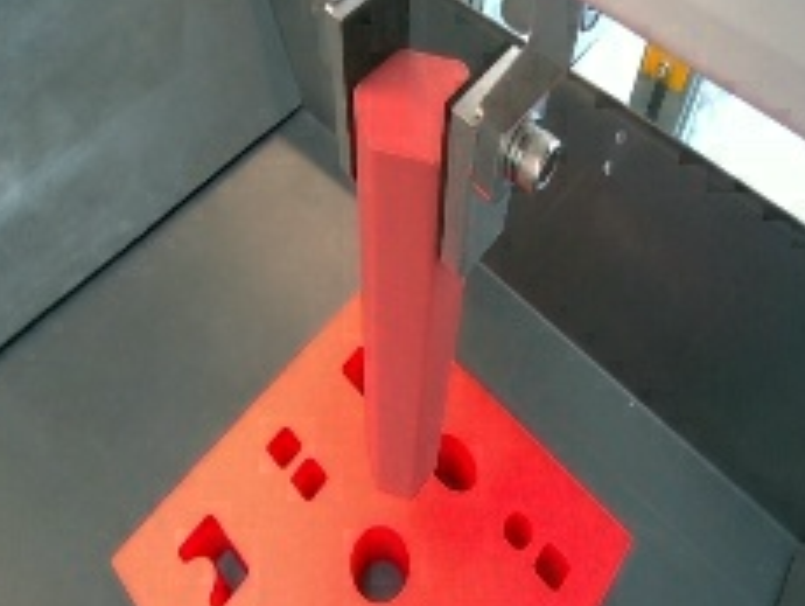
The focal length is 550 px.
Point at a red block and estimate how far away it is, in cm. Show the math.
Position in the image: (414, 303)
Edges: (363, 271), (458, 274)
Span in pixels = √((458 - 363)² + (274 - 271)²) = 95 px
Real span ≈ 2.6 cm
Distance from the camera = focal length · real span / span in pixels = 550 · 2.6 / 95 = 15.1 cm
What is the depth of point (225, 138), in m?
0.555
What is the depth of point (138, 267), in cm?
49.8
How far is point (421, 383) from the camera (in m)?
0.175
